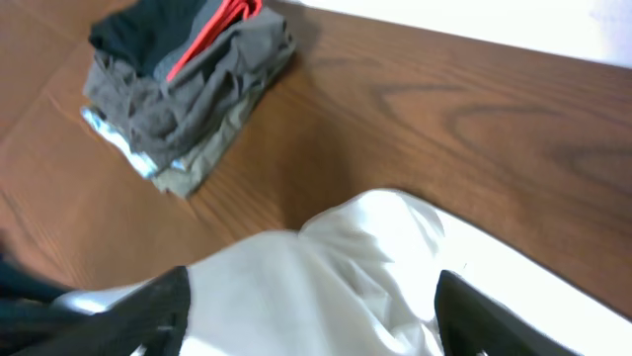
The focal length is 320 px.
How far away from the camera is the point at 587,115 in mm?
298

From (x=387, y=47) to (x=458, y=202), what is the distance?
0.217 meters

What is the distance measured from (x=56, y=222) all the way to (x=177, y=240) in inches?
10.44

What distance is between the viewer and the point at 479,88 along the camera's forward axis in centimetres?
34.5

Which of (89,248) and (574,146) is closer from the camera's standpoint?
(574,146)

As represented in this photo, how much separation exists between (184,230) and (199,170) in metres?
0.082

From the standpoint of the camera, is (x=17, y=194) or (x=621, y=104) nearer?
(x=621, y=104)

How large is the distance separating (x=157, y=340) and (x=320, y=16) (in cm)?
48.2

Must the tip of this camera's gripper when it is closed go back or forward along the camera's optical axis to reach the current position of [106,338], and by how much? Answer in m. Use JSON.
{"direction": "back", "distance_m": 0.037}

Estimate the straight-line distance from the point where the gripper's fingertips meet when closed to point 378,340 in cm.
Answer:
19.0

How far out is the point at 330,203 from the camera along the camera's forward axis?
0.360 m

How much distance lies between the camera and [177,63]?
1.332 ft

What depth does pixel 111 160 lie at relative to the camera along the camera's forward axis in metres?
0.527

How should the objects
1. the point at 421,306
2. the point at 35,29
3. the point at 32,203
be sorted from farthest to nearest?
the point at 35,29 > the point at 32,203 > the point at 421,306

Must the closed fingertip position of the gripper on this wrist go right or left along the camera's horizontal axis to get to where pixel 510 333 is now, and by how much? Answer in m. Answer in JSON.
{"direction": "right", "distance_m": 0.038}

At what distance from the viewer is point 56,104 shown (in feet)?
2.145

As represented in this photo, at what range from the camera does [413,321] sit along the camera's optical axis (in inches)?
10.41

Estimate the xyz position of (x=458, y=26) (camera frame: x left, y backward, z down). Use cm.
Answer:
(-16.8, -36.7, -17.3)

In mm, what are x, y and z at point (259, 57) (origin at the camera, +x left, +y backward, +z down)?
(65, -388, -144)

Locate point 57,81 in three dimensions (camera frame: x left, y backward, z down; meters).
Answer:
(0.552, -0.686, -0.205)

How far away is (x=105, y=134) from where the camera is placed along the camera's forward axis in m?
0.488

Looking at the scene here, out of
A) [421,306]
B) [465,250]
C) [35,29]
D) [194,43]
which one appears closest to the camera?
[421,306]

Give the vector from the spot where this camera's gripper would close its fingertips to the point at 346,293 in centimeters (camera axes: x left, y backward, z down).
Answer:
(-2.9, -18.0, 6.5)

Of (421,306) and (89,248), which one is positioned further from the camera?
(89,248)

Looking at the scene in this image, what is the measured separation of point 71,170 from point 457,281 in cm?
66.3

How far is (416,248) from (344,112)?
0.186 m

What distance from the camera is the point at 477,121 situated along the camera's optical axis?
333 millimetres
